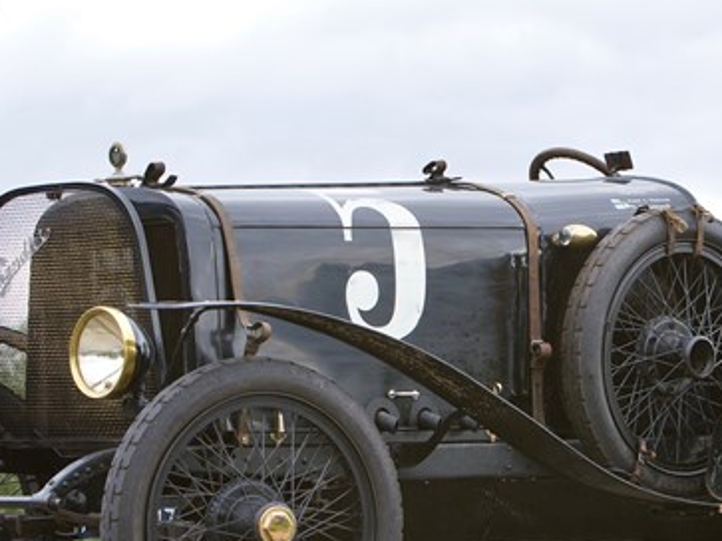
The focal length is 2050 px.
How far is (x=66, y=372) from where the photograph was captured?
7.42m

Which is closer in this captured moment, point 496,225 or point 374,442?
point 374,442

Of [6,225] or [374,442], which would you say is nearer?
[374,442]

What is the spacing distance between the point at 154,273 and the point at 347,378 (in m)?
0.77

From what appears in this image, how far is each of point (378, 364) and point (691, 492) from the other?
54.3 inches

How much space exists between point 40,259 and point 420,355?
156 centimetres

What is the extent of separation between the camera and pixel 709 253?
7872 millimetres

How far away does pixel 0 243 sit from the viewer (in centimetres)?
771

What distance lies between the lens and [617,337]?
7.74 metres

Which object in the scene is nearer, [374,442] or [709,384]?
[374,442]

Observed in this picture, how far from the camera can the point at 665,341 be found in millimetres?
7717

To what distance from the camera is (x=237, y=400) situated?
20.7 feet

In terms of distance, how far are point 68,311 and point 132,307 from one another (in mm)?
861

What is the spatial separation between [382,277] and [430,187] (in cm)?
64

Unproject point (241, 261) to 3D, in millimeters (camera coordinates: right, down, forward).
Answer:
(-410, -31, 7083)

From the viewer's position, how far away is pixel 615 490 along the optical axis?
7.40 metres

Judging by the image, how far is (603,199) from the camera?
7.98 meters

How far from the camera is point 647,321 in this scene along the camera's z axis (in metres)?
7.77

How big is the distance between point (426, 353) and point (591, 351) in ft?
2.75

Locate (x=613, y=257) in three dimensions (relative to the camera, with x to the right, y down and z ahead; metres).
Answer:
(0.93, -0.05, 7.51)

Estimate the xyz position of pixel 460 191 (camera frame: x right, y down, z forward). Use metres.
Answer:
(0.38, -0.30, 7.83)
